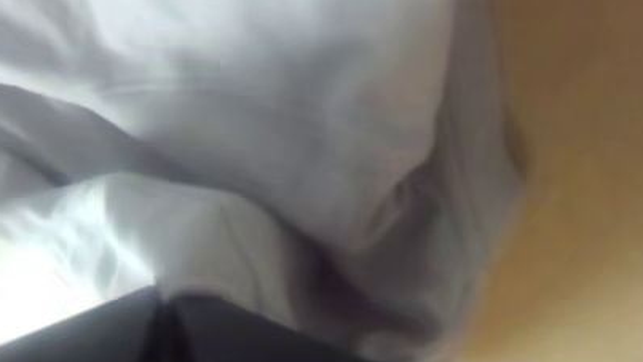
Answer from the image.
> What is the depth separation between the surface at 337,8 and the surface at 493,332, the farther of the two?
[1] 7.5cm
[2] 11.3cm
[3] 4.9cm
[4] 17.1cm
[3]
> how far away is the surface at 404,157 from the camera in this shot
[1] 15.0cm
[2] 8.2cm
[1]
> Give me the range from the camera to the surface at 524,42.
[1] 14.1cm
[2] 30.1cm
[1]
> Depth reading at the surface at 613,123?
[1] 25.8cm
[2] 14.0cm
[2]
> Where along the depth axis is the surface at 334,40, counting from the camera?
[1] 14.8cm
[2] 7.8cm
[1]
